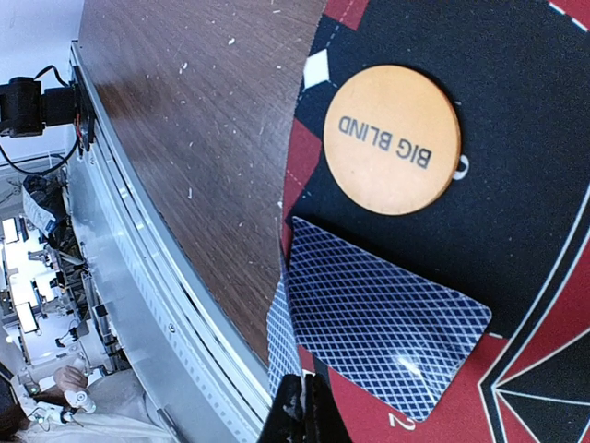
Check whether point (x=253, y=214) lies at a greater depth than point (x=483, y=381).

yes

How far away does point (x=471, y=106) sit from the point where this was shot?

0.077 m

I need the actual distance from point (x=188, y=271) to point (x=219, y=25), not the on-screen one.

0.176 m

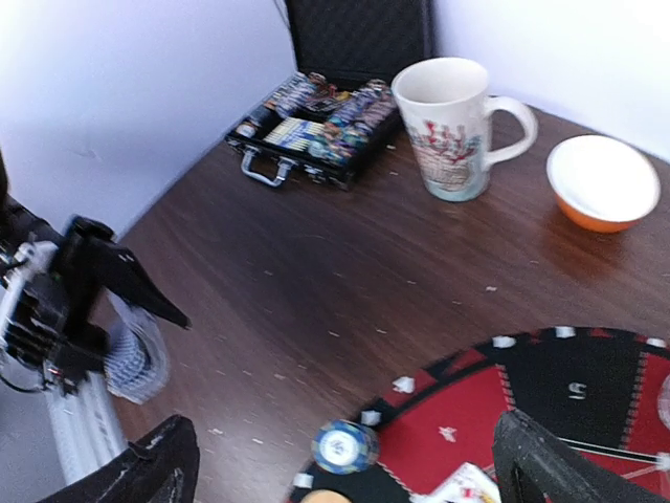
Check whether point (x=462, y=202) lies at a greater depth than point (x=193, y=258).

no

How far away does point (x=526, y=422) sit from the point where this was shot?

0.078 m

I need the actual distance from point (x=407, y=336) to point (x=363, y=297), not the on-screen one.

0.064 m

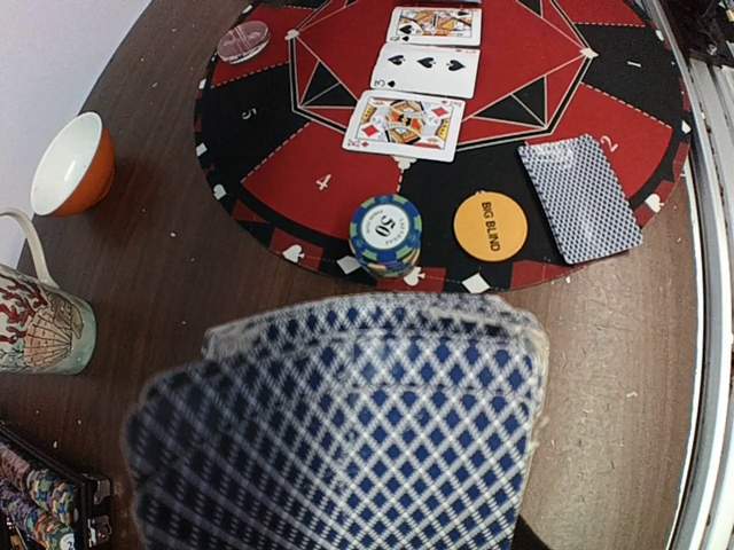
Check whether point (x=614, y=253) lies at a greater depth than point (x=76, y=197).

no

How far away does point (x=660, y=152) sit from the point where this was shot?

0.233 m

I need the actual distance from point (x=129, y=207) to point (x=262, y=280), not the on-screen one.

0.180 m

